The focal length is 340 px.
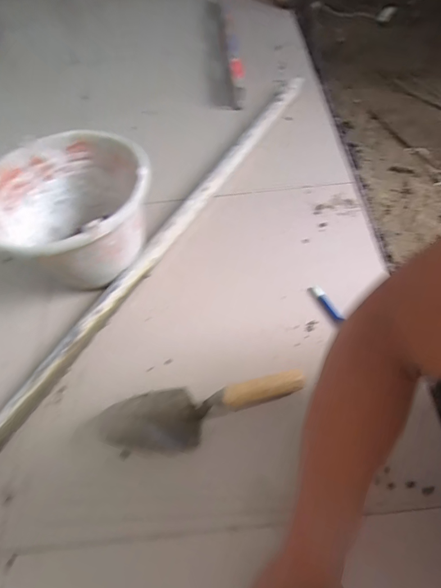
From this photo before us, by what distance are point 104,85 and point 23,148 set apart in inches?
18.49

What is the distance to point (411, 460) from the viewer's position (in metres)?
0.410

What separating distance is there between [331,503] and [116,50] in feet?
4.299

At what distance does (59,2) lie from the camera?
1.186 m

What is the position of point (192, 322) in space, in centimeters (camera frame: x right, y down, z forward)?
(-4.6, 5.3, 57.3)

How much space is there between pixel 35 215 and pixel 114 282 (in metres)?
0.183

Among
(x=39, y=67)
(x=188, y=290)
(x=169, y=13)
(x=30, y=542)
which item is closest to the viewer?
(x=30, y=542)

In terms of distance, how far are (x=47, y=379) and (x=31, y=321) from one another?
0.128 metres

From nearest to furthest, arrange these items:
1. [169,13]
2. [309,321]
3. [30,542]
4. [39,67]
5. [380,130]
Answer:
1. [30,542]
2. [309,321]
3. [380,130]
4. [39,67]
5. [169,13]

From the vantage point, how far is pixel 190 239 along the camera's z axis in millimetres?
657

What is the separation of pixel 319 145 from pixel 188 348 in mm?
575

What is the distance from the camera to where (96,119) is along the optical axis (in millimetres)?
928

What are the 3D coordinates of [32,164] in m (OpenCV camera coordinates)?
(-0.303, -0.201, 0.594)

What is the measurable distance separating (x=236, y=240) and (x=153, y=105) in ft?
1.542

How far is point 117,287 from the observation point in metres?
0.576

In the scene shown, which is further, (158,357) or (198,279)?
(198,279)

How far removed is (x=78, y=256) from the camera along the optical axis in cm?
49.5

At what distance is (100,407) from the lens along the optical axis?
0.498m

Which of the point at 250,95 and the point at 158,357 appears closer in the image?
the point at 158,357

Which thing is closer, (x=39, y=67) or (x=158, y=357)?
(x=158, y=357)

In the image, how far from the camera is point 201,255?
2.105ft

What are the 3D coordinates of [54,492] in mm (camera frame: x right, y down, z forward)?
(-223, 269, 430)

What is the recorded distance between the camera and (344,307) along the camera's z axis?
540 mm
